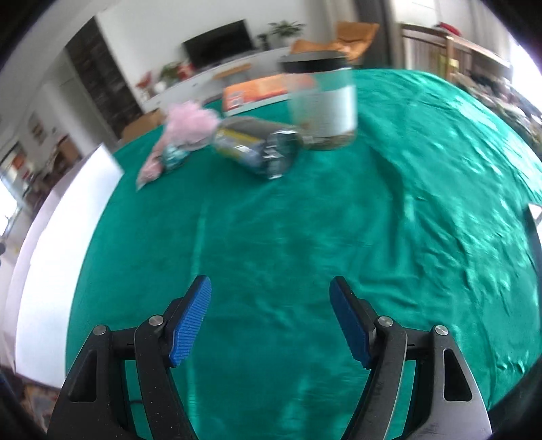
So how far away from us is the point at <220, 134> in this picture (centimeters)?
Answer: The depth is 23.4 centimeters.
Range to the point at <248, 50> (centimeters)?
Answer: I'd say 196.9 centimeters.
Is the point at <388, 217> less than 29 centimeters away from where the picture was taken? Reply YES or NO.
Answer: YES
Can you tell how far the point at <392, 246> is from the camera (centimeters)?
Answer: The camera is 14.5 centimeters from the point at <392, 246>.
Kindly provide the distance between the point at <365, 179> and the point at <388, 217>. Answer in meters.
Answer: 0.050 meters or so.
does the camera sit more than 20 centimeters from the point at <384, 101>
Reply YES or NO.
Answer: YES
